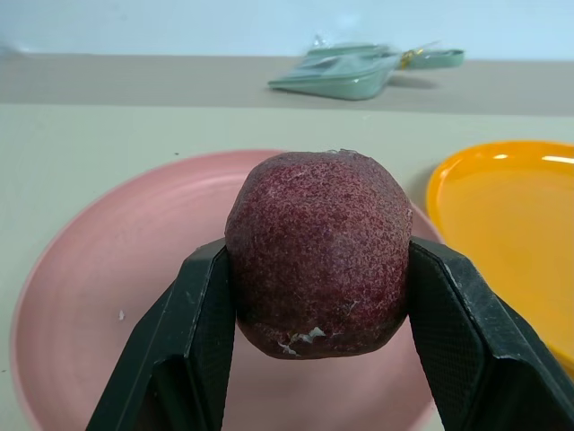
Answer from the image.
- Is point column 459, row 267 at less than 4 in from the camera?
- Yes
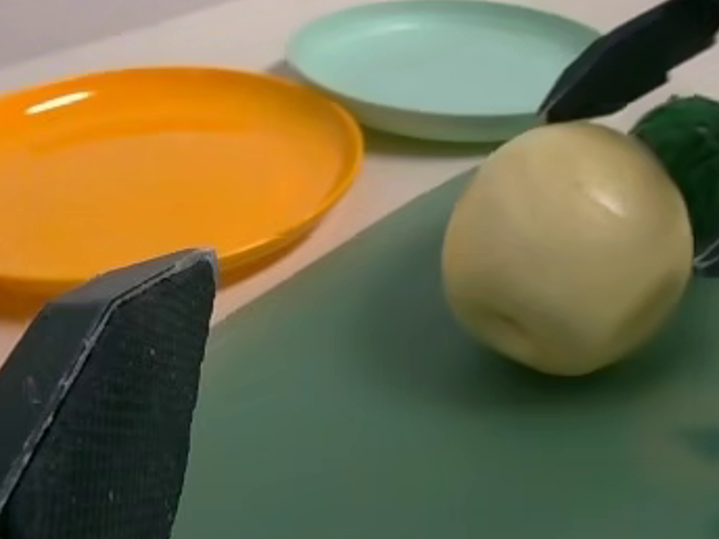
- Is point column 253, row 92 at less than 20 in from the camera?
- Yes
